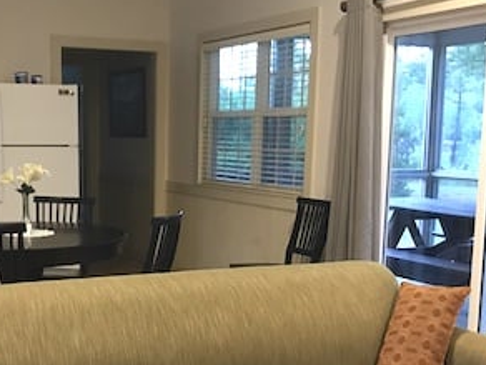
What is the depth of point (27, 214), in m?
4.20
